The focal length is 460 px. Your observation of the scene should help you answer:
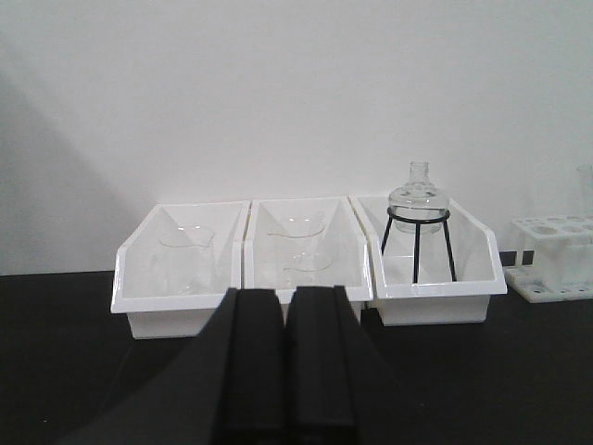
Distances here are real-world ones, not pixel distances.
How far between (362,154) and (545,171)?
0.966ft

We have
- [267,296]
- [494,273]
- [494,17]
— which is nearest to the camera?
[267,296]

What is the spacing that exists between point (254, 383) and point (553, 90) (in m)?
0.765

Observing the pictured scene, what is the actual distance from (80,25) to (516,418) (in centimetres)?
71.2

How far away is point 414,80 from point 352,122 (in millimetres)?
109

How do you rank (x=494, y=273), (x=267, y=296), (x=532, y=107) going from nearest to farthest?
(x=267, y=296) < (x=494, y=273) < (x=532, y=107)

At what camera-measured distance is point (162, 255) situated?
63.5 centimetres

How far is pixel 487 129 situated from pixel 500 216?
0.151 m

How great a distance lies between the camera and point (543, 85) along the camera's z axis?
0.694 m

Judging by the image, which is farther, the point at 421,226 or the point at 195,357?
the point at 421,226

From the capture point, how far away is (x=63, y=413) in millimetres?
459

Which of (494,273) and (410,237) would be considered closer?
(494,273)

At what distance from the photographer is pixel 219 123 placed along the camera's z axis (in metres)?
0.703

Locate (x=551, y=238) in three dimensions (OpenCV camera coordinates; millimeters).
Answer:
(338, 46, 591)

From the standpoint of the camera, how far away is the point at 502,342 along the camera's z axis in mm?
539

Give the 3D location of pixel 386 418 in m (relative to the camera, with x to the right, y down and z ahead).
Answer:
(0.015, 0.032, 0.070)

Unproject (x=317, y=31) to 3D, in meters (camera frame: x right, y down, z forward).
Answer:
(0.044, -0.245, 0.660)

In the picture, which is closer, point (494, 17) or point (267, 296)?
point (267, 296)

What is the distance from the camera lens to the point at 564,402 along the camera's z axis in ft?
1.453

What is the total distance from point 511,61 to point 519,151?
140mm

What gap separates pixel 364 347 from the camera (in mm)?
91

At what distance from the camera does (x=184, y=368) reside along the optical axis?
81 millimetres

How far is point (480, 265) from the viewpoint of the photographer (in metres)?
0.586
